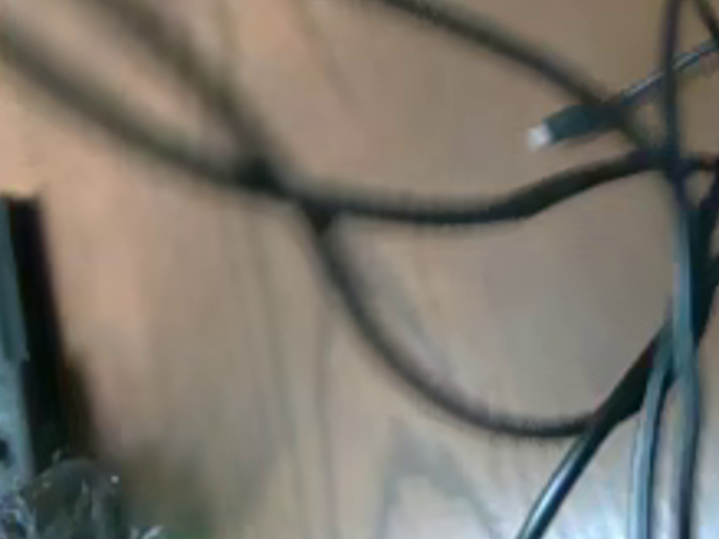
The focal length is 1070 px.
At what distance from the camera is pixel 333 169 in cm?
49.3

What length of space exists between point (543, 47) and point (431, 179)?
7.3 cm

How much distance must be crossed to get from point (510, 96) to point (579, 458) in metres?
0.15

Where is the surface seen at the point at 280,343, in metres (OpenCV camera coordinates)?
(-0.032, 0.032, 0.490)

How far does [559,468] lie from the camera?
39.0cm

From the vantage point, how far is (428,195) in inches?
17.95

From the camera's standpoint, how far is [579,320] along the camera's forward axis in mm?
397

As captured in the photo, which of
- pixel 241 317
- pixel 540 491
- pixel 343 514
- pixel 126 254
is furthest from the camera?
pixel 126 254

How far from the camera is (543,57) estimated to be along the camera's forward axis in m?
0.43

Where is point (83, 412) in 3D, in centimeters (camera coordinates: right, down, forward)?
(-13.2, 6.9, 56.2)

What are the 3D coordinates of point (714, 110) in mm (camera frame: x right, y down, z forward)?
(132, -59, 379)

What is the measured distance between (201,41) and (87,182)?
0.10 m

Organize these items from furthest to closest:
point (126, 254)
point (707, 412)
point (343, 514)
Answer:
point (126, 254) > point (343, 514) > point (707, 412)

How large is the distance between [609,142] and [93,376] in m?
0.29

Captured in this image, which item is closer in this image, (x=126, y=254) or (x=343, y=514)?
(x=343, y=514)

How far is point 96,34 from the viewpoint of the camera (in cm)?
63.2

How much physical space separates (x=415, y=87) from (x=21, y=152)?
0.28 meters

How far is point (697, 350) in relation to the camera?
365 mm

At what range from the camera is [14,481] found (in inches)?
20.73

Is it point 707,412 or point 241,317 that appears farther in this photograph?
point 241,317

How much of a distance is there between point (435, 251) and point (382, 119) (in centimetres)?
7.2

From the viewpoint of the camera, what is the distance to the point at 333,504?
0.45 metres

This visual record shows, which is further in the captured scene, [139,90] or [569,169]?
[139,90]
